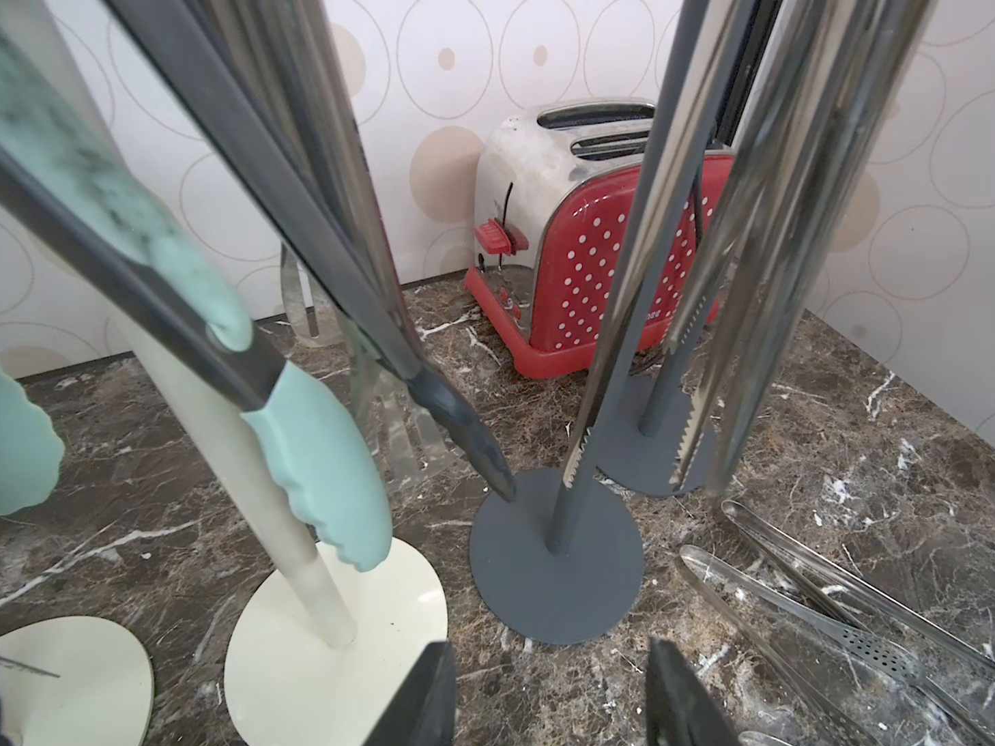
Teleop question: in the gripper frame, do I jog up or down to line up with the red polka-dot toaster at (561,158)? Up
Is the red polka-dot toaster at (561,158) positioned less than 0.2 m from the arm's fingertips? No
